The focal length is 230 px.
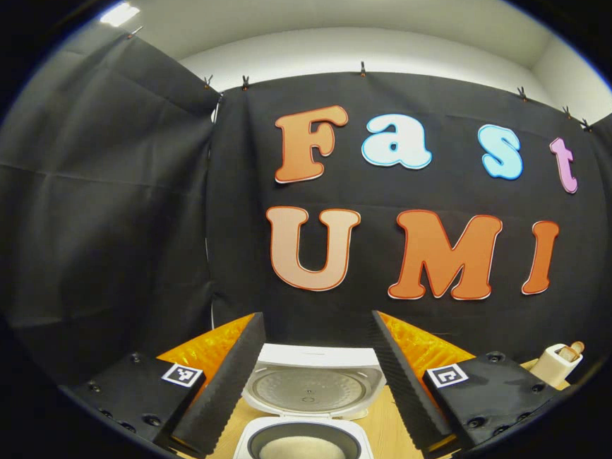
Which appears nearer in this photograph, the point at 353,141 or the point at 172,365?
the point at 172,365

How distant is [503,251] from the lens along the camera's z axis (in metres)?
0.53

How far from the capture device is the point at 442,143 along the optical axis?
2.051 ft

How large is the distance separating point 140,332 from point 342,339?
0.69 m

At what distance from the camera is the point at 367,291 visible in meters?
0.68

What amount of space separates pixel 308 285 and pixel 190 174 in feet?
2.19

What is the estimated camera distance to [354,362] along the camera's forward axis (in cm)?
25.9

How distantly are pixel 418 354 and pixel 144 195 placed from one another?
2.599 feet

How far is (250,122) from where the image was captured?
0.88 m

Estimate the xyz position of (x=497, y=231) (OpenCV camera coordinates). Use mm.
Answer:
(618, 15, 540)

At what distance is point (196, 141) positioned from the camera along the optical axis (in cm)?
82.2

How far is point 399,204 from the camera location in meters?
0.67

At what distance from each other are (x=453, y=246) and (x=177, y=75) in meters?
1.29

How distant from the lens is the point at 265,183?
2.724ft

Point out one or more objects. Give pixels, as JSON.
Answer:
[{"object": "rice cooker", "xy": [306, 419]}]

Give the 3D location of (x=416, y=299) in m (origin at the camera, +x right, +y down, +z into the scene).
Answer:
(0.346, 0.254, 0.625)

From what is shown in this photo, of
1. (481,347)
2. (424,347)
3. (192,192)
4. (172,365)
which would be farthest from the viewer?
(192,192)

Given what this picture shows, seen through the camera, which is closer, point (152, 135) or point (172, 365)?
point (172, 365)
